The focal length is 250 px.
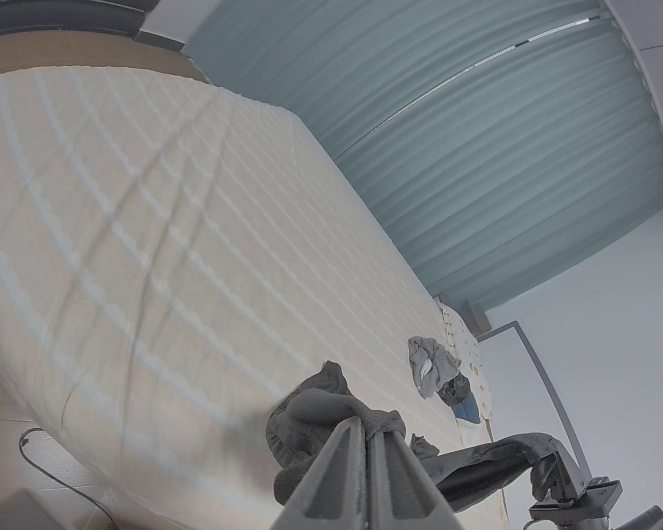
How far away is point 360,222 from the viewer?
1107 millimetres

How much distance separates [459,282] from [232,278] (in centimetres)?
184.7

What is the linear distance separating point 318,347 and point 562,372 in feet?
4.90

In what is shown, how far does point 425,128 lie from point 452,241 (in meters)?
0.81

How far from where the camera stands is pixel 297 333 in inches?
16.71

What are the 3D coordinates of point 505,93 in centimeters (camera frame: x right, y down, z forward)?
(106.2, -115.4, 118.3)

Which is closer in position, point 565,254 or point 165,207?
point 165,207

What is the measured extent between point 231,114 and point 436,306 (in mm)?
1496

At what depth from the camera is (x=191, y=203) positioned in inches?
15.22

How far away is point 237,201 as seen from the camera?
49.3 cm

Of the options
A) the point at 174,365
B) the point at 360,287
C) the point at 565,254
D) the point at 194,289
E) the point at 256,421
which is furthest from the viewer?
the point at 565,254

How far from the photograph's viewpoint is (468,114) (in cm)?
131.6

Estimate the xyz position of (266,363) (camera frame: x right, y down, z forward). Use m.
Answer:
(-0.098, 0.141, 0.338)

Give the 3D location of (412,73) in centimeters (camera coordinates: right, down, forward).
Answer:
(46.5, -123.8, 130.6)

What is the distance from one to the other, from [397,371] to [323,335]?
29.6 centimetres

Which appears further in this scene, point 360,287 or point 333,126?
point 333,126

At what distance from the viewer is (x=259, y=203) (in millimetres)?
552

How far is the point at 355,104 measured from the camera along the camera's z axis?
147.9cm

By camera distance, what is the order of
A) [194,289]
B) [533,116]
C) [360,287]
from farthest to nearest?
[533,116] > [360,287] > [194,289]

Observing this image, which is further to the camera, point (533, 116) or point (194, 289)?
point (533, 116)

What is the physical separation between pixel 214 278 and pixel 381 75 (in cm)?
166.4

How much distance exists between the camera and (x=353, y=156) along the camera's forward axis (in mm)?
1625

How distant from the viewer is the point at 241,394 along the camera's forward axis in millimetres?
280
